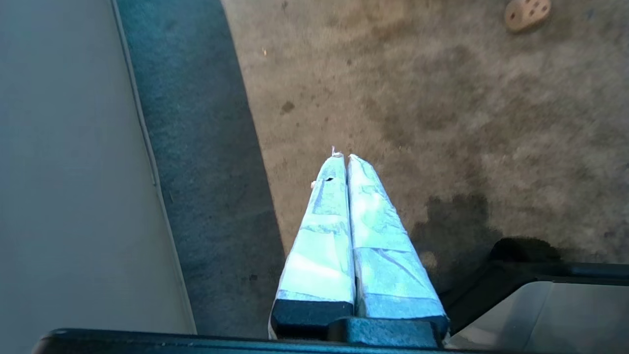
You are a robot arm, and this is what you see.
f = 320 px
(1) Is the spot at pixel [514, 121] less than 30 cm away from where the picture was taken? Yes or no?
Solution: no
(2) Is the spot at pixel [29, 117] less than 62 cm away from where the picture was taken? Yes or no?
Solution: yes
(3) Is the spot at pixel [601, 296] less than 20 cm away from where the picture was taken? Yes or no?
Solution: no
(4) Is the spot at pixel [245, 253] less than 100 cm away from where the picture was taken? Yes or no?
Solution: yes
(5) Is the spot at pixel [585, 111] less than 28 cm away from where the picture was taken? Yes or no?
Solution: no
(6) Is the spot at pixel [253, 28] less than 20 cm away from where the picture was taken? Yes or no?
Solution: no
